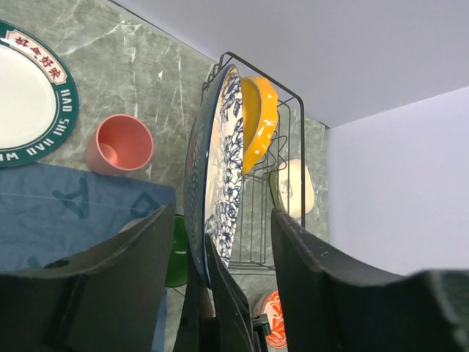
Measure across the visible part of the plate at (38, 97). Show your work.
Real size ≈ 17.3 cm
Edge pixels: (39, 39), (39, 158)
Apparent size = 158 − 39 = 119 px
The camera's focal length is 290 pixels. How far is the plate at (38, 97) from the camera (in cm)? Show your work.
Distance from the camera = focal length × real size / apparent size = 290 × 17.3 / 119 = 42.2 cm
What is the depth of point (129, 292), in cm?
8.2
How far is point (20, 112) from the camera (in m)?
0.393
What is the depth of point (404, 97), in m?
0.782
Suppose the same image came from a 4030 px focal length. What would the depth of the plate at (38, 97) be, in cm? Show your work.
Distance from the camera = focal length × real size / apparent size = 4030 × 17.3 / 119 = 585.9 cm
